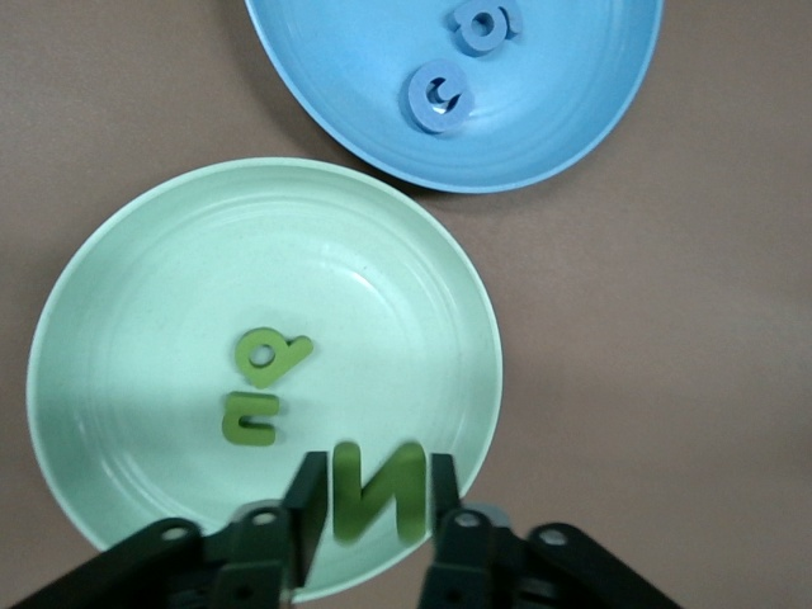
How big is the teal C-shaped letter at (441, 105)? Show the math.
Actual size ~ 3.1 cm
Opposite edges: (427, 63), (450, 128)
Apparent size = sqrt((450 - 427)**2 + (128 - 63)**2) = 69 px
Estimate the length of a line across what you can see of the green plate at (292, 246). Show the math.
Actual size ~ 18.9 cm
Opposite edges: (29, 378), (488, 304)
Apparent size = sqrt((488 - 29)**2 + (378 - 304)**2) = 465 px
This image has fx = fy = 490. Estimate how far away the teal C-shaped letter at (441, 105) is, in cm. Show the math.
Depth = focal length * actual size / apparent size = 490 * 3.1 / 69 = 22.0 cm
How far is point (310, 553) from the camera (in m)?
0.13
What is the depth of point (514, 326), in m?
0.27
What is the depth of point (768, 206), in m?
0.30
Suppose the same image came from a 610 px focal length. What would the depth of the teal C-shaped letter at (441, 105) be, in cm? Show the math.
Depth = focal length * actual size / apparent size = 610 * 3.1 / 69 = 27.4 cm
